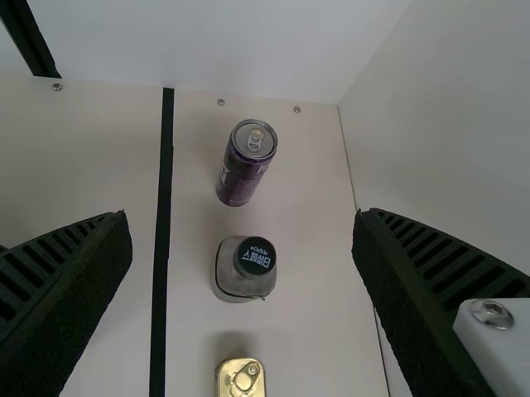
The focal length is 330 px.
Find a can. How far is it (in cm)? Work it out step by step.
Pixel: (252, 142)
Edges: (224, 157), (266, 169)
Apparent size = √((266 - 224)² + (169 - 157)²) = 44 px
True size ≈ 5.3 cm
Depth = focal length × true size / apparent size = 330 × 5.3 / 44 = 39.8 cm
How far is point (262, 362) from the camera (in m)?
0.428
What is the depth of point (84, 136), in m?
0.484
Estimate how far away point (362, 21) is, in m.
0.460
